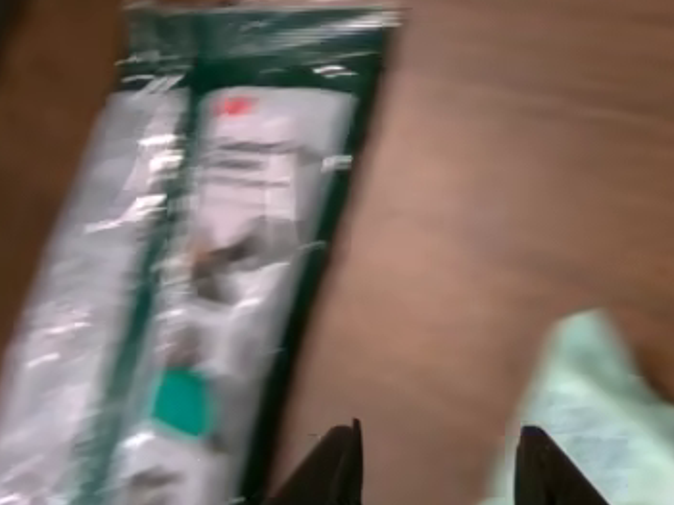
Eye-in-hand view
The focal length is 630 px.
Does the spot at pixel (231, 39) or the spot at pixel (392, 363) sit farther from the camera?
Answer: the spot at pixel (231, 39)
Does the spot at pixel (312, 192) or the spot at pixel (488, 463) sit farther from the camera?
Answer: the spot at pixel (312, 192)
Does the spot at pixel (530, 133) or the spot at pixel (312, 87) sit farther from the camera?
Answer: the spot at pixel (312, 87)
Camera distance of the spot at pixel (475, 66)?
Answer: 21.7 cm
